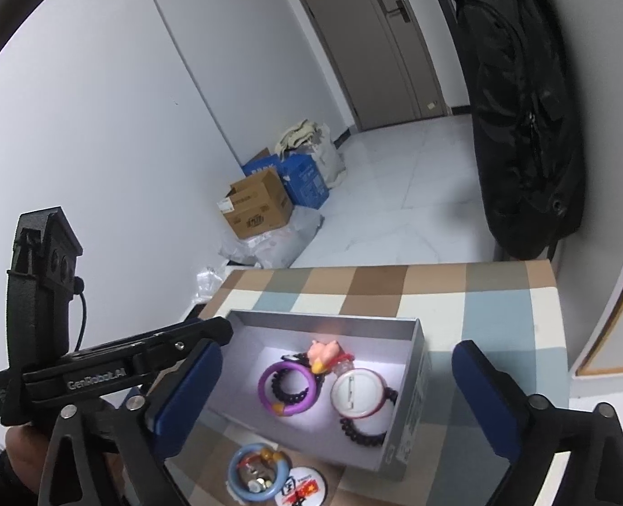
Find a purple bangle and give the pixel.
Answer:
(287, 383)

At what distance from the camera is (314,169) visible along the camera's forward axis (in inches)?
56.17

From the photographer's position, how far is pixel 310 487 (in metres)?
0.146

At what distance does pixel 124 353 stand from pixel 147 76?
1317mm

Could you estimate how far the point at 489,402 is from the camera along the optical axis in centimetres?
6.5

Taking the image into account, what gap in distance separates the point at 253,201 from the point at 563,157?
1.083 metres

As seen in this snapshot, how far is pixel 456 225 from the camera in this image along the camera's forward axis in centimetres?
92.7

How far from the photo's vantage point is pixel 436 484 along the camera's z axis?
118mm

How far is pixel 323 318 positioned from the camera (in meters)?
0.202

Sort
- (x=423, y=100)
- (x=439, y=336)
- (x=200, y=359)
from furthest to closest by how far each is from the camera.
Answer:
(x=423, y=100), (x=439, y=336), (x=200, y=359)

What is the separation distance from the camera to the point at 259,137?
1504mm

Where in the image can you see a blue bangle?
(258, 472)

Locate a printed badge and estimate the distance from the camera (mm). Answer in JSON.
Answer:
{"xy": [300, 489], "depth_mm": 147}

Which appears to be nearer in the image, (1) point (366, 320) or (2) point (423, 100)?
(1) point (366, 320)

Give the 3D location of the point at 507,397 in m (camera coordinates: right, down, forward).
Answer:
(0.056, 0.042, 0.059)

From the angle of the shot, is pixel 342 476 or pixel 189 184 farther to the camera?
pixel 189 184

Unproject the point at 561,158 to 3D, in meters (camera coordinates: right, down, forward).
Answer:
(0.302, -0.122, 0.225)

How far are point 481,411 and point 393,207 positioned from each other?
119.6cm

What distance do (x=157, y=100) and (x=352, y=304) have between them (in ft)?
4.051

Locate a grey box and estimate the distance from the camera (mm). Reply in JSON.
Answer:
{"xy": [415, 381], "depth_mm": 149}

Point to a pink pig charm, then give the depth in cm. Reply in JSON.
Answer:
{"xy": [324, 352], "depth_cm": 21.5}

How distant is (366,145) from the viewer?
6.671 feet
